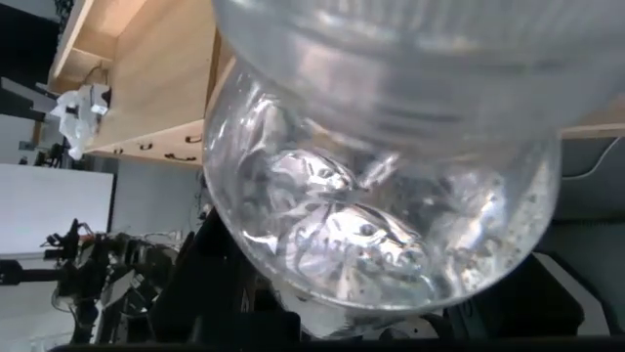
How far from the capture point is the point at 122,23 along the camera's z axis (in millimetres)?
1337
